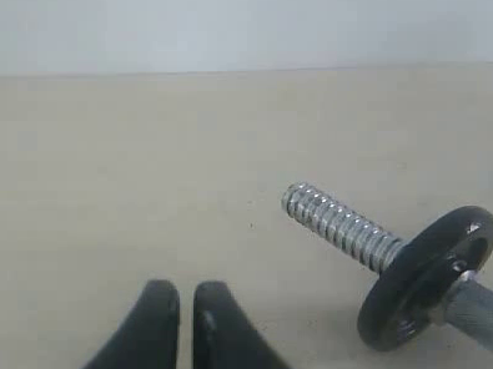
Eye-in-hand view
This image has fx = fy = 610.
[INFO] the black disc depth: 30.3cm
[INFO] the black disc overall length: 9.2cm
